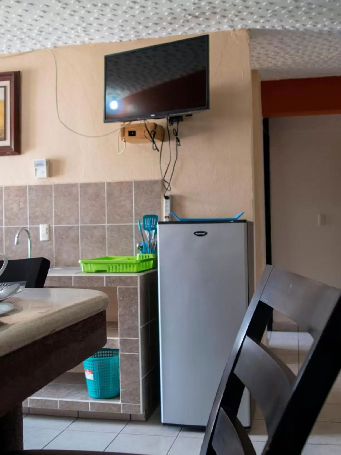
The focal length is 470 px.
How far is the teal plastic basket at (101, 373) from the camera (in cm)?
262.3
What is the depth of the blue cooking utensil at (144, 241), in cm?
293.6
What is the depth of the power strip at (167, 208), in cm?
291.6
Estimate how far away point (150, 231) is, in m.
2.943
